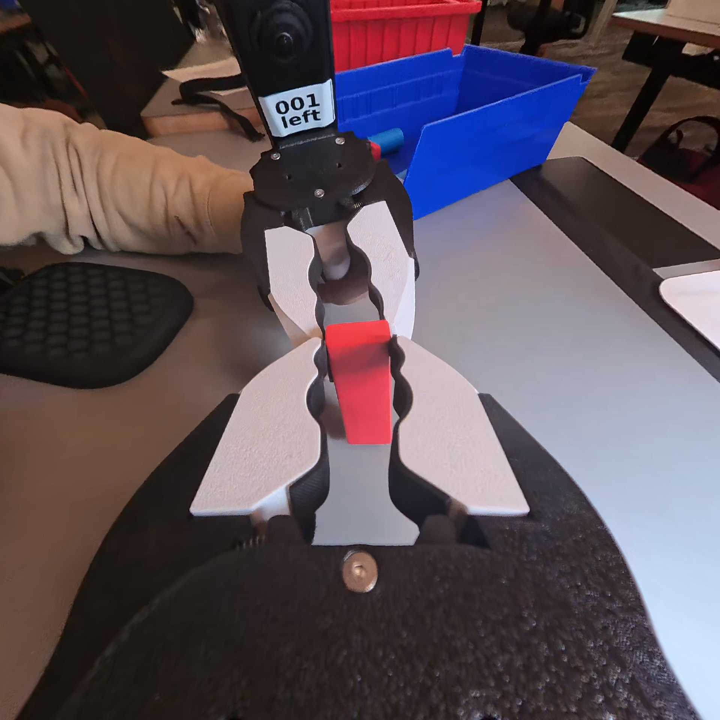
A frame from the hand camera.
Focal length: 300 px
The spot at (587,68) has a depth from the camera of 365 millimetres.
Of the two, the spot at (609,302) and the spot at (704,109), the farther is the spot at (704,109).
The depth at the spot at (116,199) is 295 millimetres.
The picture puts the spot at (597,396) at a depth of 223 millimetres.
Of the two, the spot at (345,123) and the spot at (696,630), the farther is the spot at (345,123).
